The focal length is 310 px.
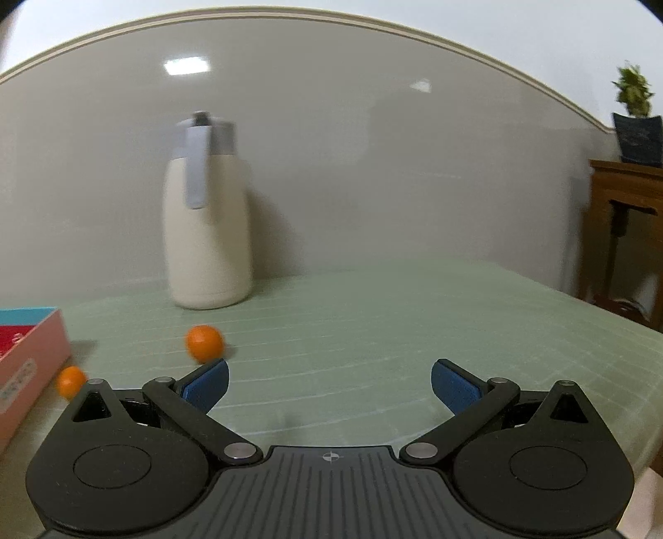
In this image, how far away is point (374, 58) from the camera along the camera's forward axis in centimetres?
51.0

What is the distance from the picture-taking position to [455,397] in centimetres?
10.6

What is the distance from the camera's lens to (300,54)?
1.555 ft

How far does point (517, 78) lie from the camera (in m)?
0.602

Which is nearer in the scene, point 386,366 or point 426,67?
point 386,366

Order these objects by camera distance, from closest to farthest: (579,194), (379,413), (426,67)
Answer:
(379,413), (426,67), (579,194)

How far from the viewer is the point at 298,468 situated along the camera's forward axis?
0.052m

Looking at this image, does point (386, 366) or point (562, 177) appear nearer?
point (386, 366)

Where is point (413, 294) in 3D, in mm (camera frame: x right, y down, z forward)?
(129, 16, 465)

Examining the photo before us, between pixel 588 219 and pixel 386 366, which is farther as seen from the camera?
pixel 588 219

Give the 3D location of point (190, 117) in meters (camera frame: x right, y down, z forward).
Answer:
(-0.248, -0.297, 0.457)

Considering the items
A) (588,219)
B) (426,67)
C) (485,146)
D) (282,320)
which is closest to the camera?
(282,320)

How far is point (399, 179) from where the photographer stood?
591 mm

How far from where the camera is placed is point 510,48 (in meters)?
0.582

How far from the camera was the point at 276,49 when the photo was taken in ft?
1.508

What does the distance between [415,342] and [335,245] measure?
0.314m

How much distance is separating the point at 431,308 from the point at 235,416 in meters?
0.297

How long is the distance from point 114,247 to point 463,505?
62.0 cm

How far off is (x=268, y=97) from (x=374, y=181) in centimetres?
26.1

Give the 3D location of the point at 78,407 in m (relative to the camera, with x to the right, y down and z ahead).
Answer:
(-0.071, 0.035, 0.061)

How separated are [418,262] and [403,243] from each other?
0.192 feet

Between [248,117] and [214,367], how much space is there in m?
0.508

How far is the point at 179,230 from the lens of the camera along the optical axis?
1.220 feet
